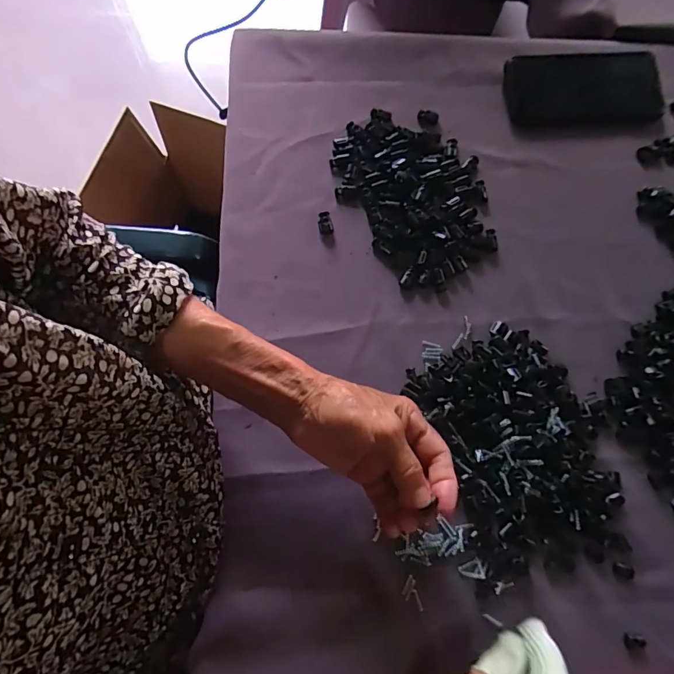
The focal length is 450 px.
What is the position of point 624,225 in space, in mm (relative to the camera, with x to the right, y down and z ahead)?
(279, -108, 438)

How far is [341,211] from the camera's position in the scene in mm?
427

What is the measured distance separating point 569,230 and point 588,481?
0.232 m

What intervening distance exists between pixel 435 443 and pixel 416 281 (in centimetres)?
15.8

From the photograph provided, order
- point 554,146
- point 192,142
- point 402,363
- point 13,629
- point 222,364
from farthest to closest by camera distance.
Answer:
point 192,142
point 554,146
point 402,363
point 222,364
point 13,629

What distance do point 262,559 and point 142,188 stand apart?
2.369 ft

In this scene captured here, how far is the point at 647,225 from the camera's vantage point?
0.436m

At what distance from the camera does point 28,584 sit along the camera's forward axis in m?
0.217

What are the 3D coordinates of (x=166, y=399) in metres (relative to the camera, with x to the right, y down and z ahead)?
(-0.113, 0.041, 0.294)

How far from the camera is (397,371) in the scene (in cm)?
38.7

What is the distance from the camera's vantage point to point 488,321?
403 millimetres

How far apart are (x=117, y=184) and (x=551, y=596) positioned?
2.827 ft

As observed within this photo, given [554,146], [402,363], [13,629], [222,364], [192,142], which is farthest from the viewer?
[192,142]

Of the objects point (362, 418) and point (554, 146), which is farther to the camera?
point (554, 146)

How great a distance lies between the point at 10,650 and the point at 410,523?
0.225 meters

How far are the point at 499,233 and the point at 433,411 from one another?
18.4cm

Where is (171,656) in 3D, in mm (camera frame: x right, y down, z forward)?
(-129, 250, 347)

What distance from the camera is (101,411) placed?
9.92 inches

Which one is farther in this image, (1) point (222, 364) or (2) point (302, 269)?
(2) point (302, 269)

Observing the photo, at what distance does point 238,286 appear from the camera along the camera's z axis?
40.2cm

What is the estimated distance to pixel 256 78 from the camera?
456 millimetres

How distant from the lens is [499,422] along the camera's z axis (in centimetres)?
36.5

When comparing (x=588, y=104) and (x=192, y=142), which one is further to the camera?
(x=192, y=142)
